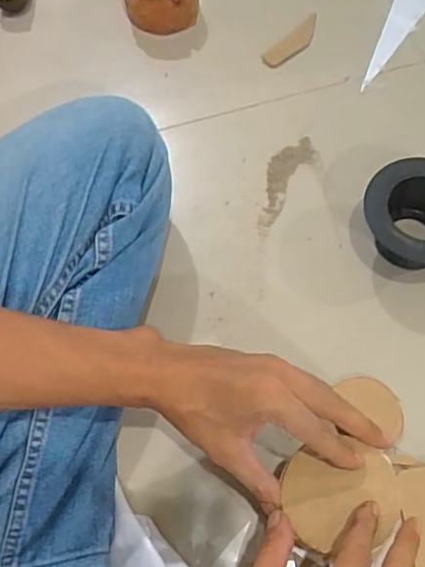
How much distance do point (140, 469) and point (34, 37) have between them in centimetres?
51.9

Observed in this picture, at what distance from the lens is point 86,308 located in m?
0.430

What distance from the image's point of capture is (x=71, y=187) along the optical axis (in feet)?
1.441

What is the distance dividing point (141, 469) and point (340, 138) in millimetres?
400

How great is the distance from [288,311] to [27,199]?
0.791 feet

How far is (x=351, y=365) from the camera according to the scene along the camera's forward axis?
19.49 inches

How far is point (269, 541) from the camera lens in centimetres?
34.8

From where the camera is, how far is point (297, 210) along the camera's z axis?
0.573 metres

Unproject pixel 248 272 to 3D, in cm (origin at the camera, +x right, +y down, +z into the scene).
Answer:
(3.5, -1.0, 54.1)

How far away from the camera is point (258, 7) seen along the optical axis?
28.29 inches

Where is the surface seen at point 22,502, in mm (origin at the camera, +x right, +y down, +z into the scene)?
(-137, 158, 396)

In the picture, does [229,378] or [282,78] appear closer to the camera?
[229,378]

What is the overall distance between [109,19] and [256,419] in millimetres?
554

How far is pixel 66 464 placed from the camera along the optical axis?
1.366 ft

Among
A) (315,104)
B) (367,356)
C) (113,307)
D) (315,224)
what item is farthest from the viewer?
(315,104)

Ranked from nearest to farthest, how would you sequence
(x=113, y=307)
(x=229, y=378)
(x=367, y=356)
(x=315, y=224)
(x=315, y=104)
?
(x=229, y=378), (x=113, y=307), (x=367, y=356), (x=315, y=224), (x=315, y=104)

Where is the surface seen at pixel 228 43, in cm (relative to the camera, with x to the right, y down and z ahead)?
(2.1, -27.2, 68.4)

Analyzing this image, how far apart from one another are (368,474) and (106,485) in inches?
8.02

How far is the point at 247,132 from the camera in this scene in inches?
24.54

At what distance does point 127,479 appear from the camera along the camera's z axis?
45.6cm

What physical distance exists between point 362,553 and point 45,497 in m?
0.230

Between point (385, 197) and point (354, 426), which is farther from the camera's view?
point (385, 197)
